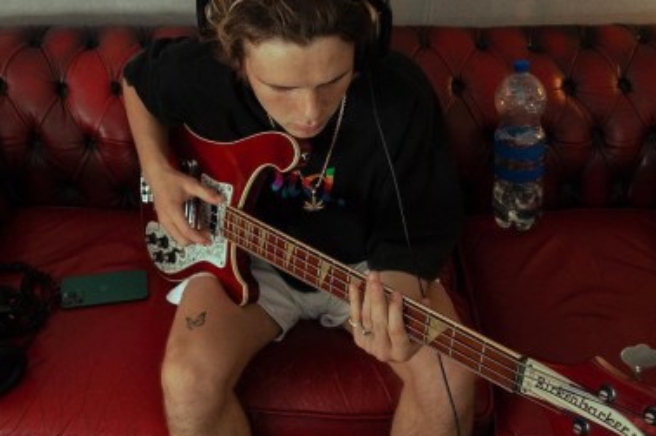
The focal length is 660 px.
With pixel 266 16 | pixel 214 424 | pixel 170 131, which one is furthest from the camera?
pixel 170 131

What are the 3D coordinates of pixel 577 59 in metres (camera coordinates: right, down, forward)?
(0.58, -0.37, 1.52)

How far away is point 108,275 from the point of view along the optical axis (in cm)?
144

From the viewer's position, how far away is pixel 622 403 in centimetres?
88

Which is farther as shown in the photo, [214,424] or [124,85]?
[124,85]

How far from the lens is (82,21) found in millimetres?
1721

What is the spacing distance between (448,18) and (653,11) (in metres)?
0.53

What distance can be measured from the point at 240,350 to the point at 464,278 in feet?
1.76

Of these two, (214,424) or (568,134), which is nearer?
(214,424)

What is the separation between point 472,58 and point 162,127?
28.3 inches

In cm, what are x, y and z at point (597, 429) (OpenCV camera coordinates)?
(37, 29, 94)

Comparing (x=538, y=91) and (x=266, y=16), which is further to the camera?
(x=538, y=91)

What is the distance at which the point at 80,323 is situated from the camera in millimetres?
1360

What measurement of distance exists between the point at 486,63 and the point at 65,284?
106cm

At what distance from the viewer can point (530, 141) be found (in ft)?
4.97

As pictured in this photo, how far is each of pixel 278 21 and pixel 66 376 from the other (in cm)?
79

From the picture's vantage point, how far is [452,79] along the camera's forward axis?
151 centimetres

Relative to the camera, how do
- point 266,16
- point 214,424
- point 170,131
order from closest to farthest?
point 266,16 < point 214,424 < point 170,131

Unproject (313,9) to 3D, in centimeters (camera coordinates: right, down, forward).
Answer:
(-2, -30, 94)

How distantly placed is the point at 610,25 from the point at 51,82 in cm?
133

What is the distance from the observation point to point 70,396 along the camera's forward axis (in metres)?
1.24

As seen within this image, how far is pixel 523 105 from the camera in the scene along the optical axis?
1.56 metres

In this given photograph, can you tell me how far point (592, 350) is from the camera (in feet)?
4.30
